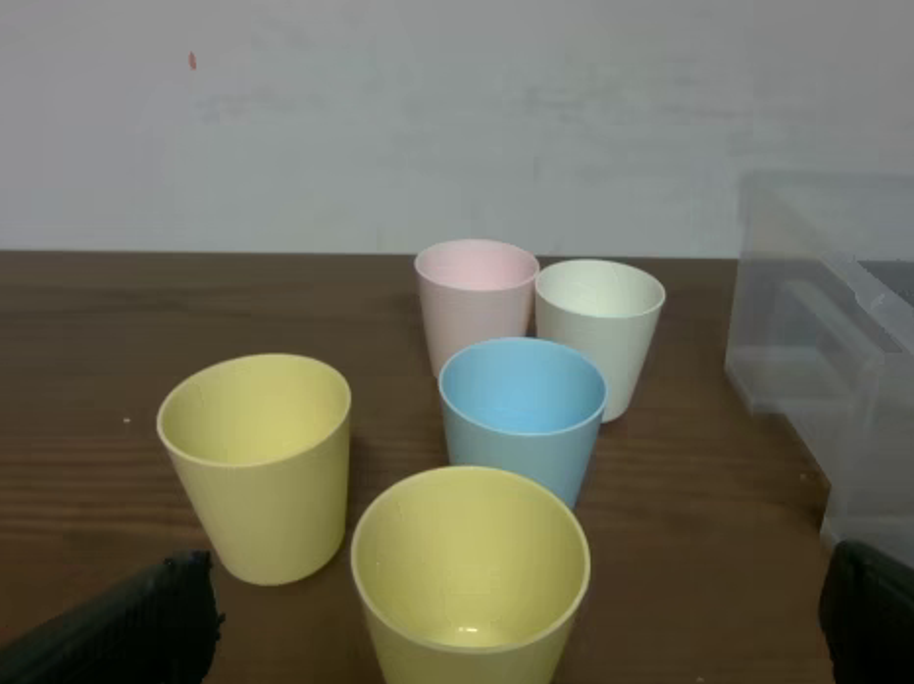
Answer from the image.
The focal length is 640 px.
Question: From the camera's view, the space between the blue cup at pixel [522, 385] and the yellow cup at pixel [255, 414] lies on which side of the yellow cup at pixel [255, 414], right or left?
Answer: right

Question: To help a person at the camera spot the yellow cup at pixel [255, 414], should I tell them it's left or right of the blue cup at pixel [522, 385]?
Answer: left

